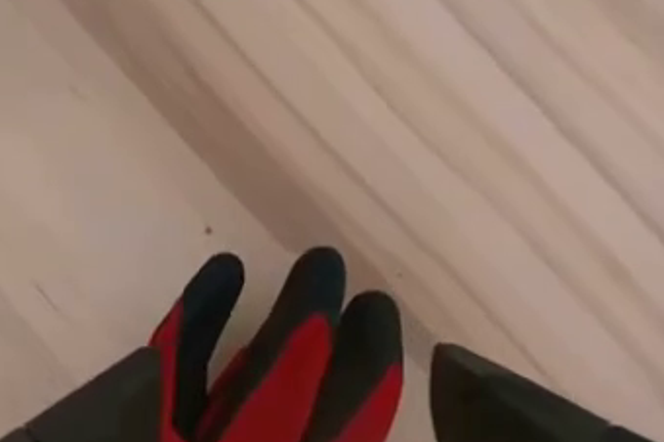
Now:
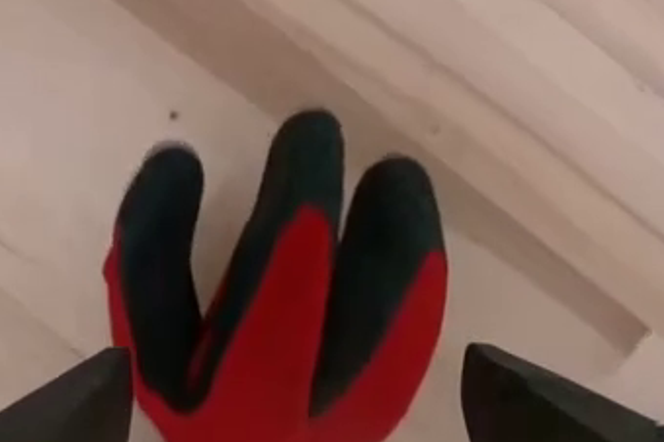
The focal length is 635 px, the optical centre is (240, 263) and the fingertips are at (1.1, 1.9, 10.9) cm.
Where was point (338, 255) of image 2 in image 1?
[329, 350]
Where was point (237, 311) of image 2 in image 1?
[253, 382]
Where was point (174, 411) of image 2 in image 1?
out of view
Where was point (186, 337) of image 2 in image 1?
[201, 401]
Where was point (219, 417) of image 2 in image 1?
out of view
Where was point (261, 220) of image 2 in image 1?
[278, 320]
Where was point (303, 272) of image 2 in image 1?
[307, 357]
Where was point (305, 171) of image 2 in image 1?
[316, 290]
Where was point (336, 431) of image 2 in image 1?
out of view
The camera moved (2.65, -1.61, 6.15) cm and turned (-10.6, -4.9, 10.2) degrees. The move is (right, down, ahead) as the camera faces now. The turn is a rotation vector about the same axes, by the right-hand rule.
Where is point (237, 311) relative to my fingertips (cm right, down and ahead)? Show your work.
Match in image 1: (253, 382)
Lens distortion: small
With the camera's turn undone = (253, 382) rotated by (10.6, 4.9, -10.2) degrees = (317, 255)
Shift in x = 317 - 237 = 80 px
Pixels from centre = 317 - 240 = 77 px
Depth = (focal length * move right - pixels from centre * move ahead) / shift = (635 * 2.65 - 77 * 6.15) / 80 = (1682.75 - 473.55) / 80 = 1209.2 / 80 = 15.1 cm
Right of the camera = (x - centre x) * depth / focal length = (237 - 240) * 15.1 / 635 = -0.1 cm
Down from the camera = (y - centre y) * depth / focal length = (311 - 263) * 15.1 / 635 = 1.1 cm
Offset = (right, down, depth) - fingertips = (-0.1, 1.1, 15.1) - (1.1, 1.9, 10.9) = (-1.2, -0.8, 4.2) cm
If I closed now, would that point be between the fingertips? no
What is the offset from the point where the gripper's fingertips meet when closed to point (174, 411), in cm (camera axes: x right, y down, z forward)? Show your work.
Match in image 1: out of view, so can't triangulate
Depth by eye ~ 16.9 cm
Right of the camera = (x - centre x) * depth / focal length = (174 - 240) * 16.9 / 635 = -1.8 cm
Down from the camera = (y - centre y) * depth / focal length = (411 - 263) * 16.9 / 635 = 3.9 cm
Offset = (right, down, depth) - fingertips = (-1.8, 3.9, 16.9) - (1.1, 1.9, 10.9) = (-2.9, 2.0, 6.0) cm
If I closed now, would that point be between the fingertips? no
